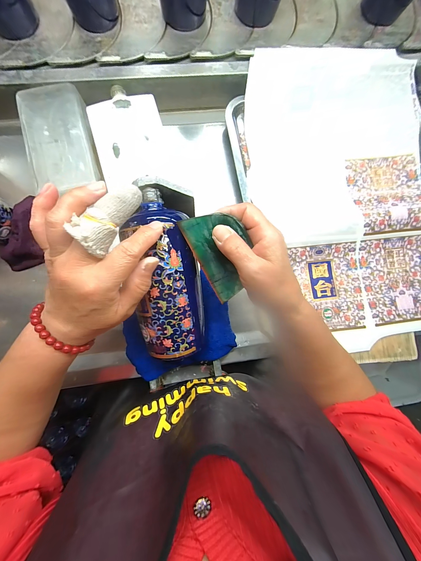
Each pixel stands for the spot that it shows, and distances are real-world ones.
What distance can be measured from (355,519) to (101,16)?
2.244 ft

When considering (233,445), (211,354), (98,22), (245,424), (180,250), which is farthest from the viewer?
(98,22)

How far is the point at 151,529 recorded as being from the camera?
148 mm

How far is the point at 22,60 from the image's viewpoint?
0.345 metres

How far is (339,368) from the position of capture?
0.249 metres

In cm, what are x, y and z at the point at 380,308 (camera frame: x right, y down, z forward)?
(28.4, 4.7, 36.1)

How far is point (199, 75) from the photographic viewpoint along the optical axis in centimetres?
35.8

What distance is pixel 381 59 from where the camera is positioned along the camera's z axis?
381 mm

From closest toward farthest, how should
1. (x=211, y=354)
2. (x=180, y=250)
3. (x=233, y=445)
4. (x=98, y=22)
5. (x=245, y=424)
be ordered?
1. (x=233, y=445)
2. (x=245, y=424)
3. (x=180, y=250)
4. (x=211, y=354)
5. (x=98, y=22)

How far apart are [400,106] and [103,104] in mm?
506

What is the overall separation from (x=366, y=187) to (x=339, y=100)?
16.6 centimetres

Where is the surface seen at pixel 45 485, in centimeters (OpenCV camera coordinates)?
(-17.2, 21.3, 22.5)

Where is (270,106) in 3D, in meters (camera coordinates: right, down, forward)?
(0.104, -0.301, 0.372)

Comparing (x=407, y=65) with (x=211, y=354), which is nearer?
(x=211, y=354)

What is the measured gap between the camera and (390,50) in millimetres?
379

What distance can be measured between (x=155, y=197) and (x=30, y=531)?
1.067 feet

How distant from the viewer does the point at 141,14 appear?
36.6 cm

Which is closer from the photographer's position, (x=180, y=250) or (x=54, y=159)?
(x=180, y=250)

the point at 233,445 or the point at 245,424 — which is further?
the point at 245,424

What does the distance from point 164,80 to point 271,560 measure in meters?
0.557

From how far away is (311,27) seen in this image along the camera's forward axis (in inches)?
15.19

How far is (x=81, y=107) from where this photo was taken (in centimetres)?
33.1

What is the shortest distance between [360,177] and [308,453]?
425 millimetres
